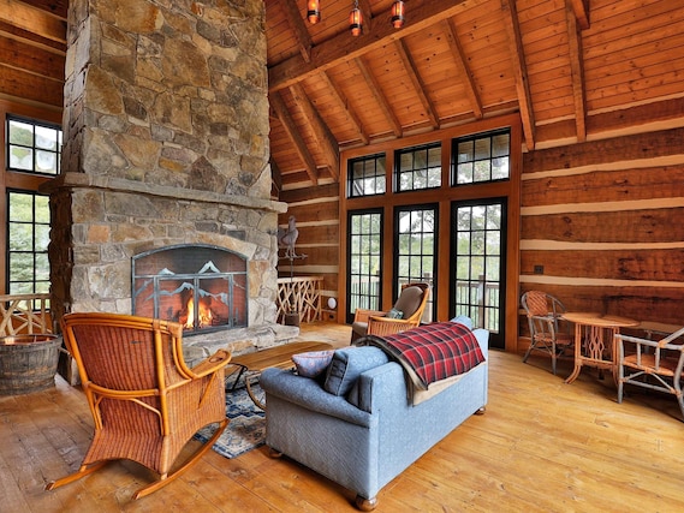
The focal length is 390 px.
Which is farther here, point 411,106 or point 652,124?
point 411,106

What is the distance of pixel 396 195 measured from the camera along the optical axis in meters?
6.52

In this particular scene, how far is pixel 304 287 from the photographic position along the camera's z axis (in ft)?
24.4

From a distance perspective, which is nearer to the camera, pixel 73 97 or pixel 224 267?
pixel 73 97

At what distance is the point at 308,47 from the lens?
544 cm

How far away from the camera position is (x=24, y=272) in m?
5.25

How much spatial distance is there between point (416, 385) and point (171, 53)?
4.26m

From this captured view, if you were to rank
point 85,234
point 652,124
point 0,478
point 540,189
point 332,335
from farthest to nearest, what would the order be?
point 332,335 > point 540,189 > point 652,124 > point 85,234 > point 0,478

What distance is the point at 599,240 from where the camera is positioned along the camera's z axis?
4.62m

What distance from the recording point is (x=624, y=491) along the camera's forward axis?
7.05ft

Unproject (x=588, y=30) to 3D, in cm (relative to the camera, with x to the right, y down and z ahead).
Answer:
(266, -244, 417)

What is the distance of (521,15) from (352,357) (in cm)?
439

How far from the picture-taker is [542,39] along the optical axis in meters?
4.44

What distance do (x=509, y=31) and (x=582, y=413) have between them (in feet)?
13.1

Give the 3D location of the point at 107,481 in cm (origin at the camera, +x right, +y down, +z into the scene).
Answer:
(-133, 127, 222)

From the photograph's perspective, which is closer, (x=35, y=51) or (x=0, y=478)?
(x=0, y=478)

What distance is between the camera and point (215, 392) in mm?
2564

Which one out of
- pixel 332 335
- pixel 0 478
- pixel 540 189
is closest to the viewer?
pixel 0 478

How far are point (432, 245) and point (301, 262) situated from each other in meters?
3.03

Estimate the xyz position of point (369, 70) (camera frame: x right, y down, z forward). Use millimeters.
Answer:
(412, -2761, 5754)

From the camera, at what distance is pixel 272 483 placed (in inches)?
86.9

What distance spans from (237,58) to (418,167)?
10.3 ft

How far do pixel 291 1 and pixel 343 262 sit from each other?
4.14m
